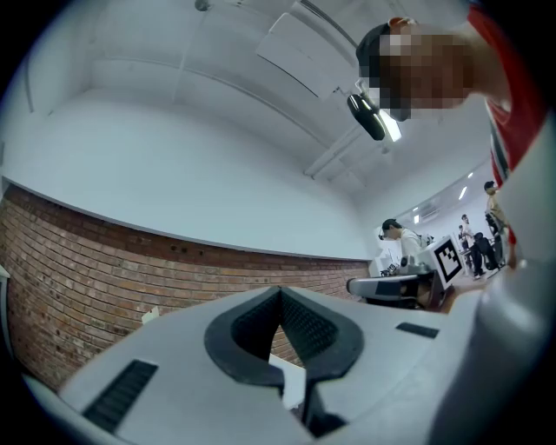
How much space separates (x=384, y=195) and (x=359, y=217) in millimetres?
787

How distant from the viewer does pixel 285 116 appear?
61.44 inches

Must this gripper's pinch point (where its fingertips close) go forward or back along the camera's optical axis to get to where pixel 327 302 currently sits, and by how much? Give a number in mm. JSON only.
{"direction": "back", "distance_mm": 36}

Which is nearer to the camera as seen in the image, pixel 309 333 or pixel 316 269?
pixel 309 333

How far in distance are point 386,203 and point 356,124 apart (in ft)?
6.455

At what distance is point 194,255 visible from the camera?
829 mm

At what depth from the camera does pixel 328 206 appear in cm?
208.8

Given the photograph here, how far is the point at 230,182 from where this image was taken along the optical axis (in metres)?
1.127

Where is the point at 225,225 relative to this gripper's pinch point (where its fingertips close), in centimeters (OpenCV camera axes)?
(-40.0, -3.3, 81.8)

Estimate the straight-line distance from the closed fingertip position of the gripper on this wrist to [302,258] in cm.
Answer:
138.9

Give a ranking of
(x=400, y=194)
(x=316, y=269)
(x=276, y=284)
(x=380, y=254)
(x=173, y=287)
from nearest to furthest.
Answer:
(x=173, y=287) → (x=276, y=284) → (x=316, y=269) → (x=400, y=194) → (x=380, y=254)

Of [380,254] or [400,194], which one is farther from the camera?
[380,254]

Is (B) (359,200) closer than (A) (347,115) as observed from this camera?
No

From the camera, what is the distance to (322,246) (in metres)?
1.528

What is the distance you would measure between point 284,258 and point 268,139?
1827mm

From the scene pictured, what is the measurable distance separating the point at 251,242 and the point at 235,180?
61.9 cm

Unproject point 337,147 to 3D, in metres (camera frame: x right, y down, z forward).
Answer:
(0.895, -1.151, 1.737)

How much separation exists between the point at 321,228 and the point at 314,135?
4.921 ft

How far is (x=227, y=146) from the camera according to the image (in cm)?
130.6

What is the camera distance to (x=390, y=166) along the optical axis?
244.0 cm

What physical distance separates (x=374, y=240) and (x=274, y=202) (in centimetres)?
254.2

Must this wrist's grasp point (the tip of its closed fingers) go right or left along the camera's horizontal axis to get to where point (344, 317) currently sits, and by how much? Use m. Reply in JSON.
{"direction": "right", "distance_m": 0.025}

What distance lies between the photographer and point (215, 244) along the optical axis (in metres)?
0.862

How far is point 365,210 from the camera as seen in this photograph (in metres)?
2.831

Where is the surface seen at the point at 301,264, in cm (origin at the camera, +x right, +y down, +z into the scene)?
(25.5, 45.9, 138.7)

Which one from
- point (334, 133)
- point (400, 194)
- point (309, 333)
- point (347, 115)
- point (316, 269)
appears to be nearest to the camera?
point (309, 333)

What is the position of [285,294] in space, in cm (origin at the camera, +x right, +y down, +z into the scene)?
(0.5, 5.7, 9.8)
